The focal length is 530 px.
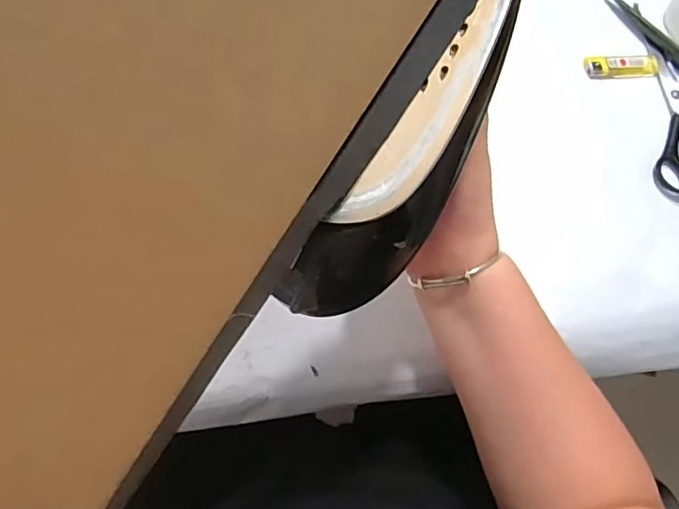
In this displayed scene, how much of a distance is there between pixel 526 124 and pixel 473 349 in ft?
1.063

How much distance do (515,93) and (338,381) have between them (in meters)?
0.375

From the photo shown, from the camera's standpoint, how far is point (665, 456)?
1198 mm

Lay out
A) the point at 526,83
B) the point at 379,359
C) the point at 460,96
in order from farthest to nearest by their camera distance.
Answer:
1. the point at 526,83
2. the point at 379,359
3. the point at 460,96

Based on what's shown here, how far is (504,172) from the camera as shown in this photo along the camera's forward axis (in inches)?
21.88

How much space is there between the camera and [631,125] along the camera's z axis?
0.517m

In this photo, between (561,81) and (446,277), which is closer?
(446,277)

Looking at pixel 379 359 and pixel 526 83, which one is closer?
pixel 379 359

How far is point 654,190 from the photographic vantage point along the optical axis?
48.2cm

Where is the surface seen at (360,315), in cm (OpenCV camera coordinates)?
(1.9, 4.9, 43.8)

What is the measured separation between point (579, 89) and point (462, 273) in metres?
0.342

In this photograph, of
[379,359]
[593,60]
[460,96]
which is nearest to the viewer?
[460,96]

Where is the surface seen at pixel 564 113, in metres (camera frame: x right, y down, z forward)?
(0.250, -0.156, 0.557)

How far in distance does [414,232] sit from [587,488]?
0.729 ft

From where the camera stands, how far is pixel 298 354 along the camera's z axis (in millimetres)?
438

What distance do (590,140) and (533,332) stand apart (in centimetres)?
29.1

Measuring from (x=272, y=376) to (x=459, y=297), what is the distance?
169mm

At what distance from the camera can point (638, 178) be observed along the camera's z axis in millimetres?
493

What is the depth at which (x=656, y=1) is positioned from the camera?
0.557 meters

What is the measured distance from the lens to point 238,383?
0.430 metres

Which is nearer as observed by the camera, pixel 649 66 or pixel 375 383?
pixel 375 383

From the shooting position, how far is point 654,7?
1.818ft

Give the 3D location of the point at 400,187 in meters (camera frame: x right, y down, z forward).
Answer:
(0.026, -0.028, 0.219)
